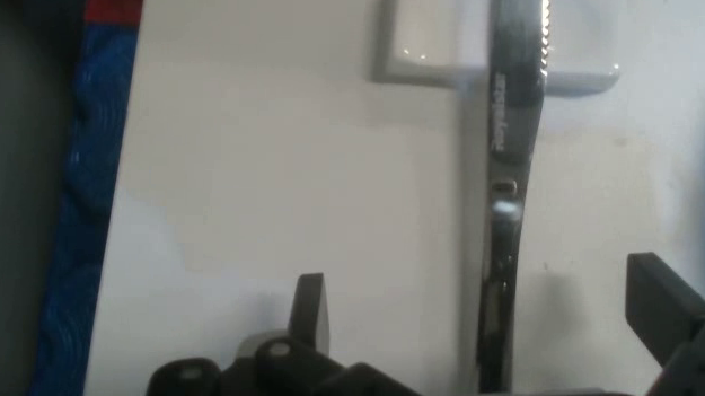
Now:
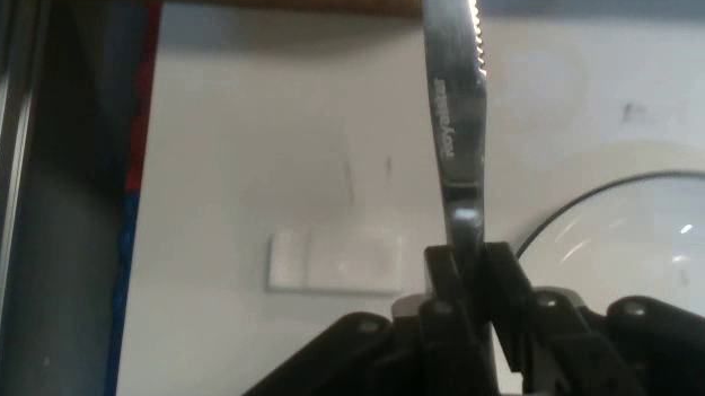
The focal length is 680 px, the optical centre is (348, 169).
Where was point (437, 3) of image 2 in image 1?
moved
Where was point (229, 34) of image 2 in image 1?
out of view
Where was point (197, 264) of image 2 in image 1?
[254, 37]
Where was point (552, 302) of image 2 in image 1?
on the gripper
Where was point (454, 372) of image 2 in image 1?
on the gripper
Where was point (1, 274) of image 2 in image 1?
out of view
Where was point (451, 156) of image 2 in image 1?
moved
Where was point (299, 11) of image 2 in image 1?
out of view
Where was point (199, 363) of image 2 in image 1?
[254, 196]
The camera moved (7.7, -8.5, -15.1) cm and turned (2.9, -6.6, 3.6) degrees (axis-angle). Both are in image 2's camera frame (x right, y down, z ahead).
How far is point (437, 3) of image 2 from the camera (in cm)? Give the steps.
In image 1: it moved, so can't triangulate
Depth ~ 16.5 cm
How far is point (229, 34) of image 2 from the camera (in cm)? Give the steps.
In image 1: out of view, so can't triangulate
Depth ~ 40.4 cm
